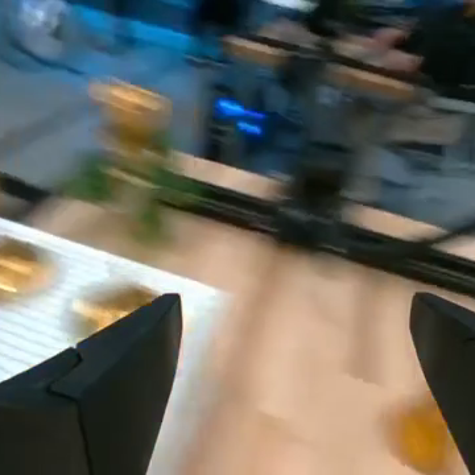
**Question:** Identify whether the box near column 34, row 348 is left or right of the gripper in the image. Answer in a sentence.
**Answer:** To grasp the box near column 34, row 348, the jaws have to slide left.

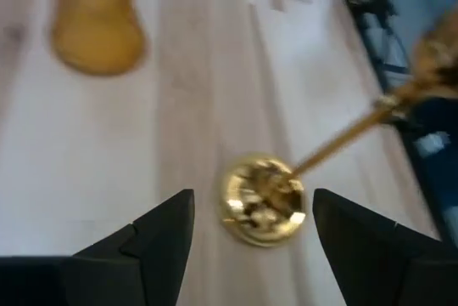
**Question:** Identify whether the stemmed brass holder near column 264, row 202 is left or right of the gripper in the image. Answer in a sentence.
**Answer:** To grasp the stemmed brass holder near column 264, row 202, the jaws have to slide right.

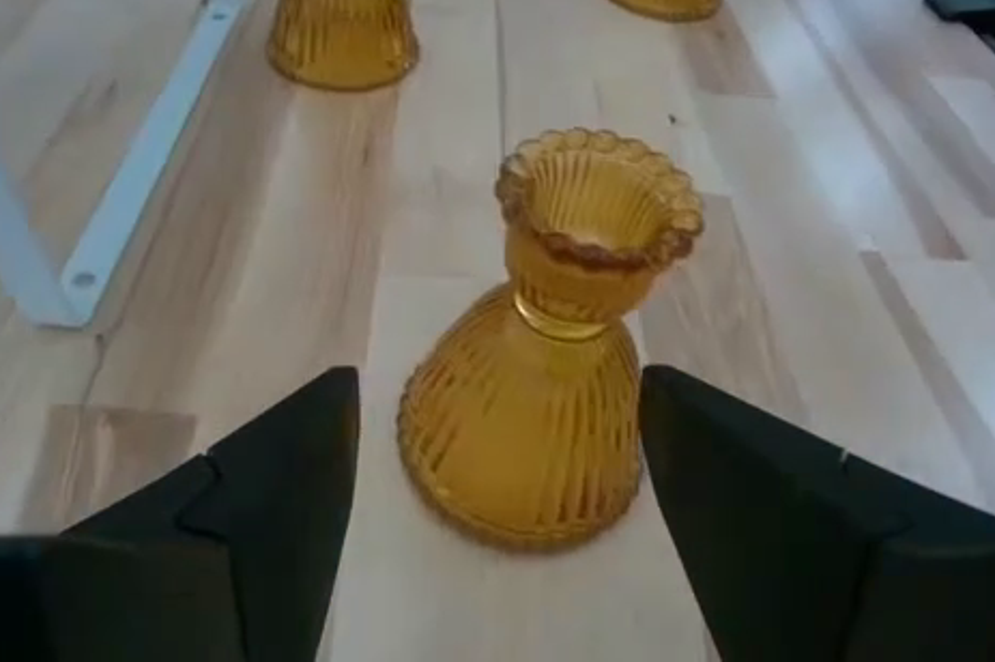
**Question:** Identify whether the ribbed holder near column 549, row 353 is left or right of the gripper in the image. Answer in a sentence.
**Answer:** To grasp the ribbed holder near column 549, row 353, the jaws have to slide right.

